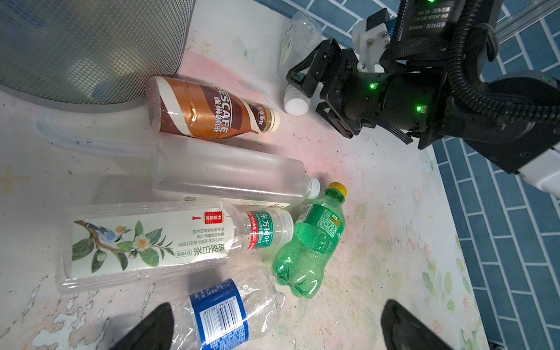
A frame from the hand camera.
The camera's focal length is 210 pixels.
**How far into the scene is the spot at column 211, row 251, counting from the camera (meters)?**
Around 0.192 m

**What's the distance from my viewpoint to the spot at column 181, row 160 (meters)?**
Around 0.204 m

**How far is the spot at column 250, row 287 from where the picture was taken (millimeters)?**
Around 213 mm

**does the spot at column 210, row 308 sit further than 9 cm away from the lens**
Yes

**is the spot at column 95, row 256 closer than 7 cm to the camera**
No

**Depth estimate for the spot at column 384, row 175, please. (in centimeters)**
Around 47.6 cm

